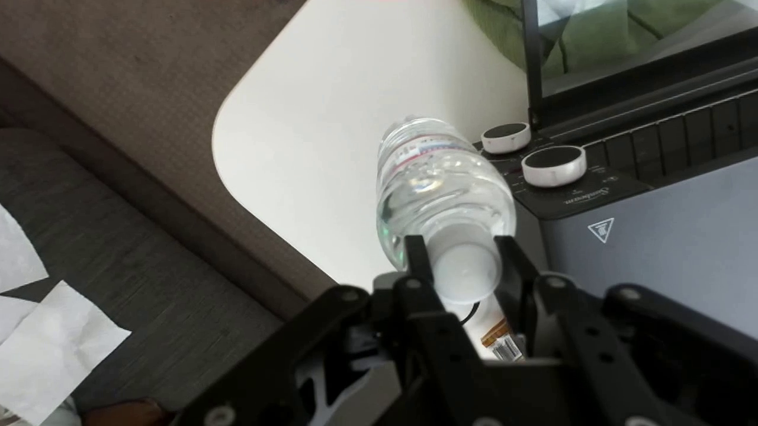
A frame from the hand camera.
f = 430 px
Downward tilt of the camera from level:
73 degrees
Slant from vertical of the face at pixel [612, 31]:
72 degrees
